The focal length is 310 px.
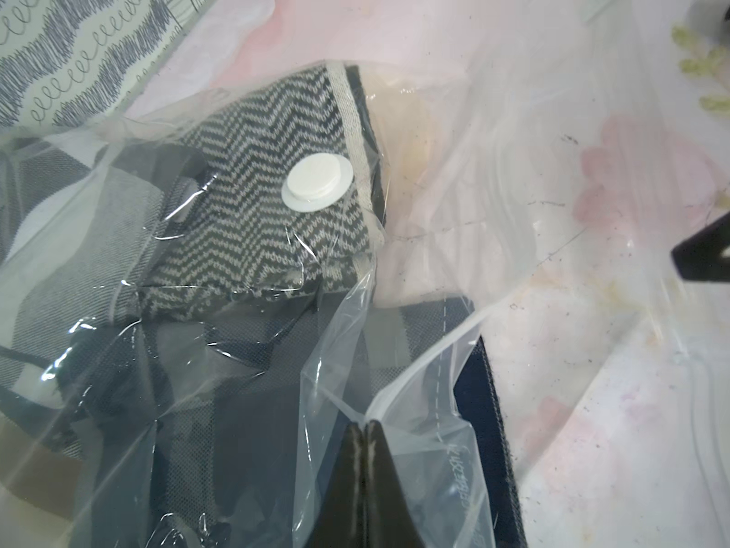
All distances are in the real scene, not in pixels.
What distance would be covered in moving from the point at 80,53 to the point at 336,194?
13.87 inches

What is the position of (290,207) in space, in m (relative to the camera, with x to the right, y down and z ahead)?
(-0.054, -0.046, 0.223)

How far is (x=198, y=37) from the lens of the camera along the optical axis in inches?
14.25

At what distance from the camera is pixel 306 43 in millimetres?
331

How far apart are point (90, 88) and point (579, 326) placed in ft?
1.80

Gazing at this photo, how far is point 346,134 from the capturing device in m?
0.23

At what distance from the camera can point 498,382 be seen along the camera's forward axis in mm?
235

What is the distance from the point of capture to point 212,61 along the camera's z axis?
0.35 meters

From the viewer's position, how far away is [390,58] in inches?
12.13

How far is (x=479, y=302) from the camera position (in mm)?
248

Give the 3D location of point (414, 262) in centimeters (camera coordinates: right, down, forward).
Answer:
(4.2, -1.0, 26.3)

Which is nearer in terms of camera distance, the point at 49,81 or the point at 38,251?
the point at 38,251

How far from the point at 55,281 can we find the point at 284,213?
19.7cm

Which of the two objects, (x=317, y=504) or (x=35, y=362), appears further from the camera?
(x=35, y=362)

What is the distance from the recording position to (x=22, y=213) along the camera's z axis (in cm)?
27.9

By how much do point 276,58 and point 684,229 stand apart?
40.5 cm

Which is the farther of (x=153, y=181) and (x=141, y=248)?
(x=153, y=181)

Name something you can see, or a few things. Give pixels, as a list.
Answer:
- vacuum bag (339, 341)
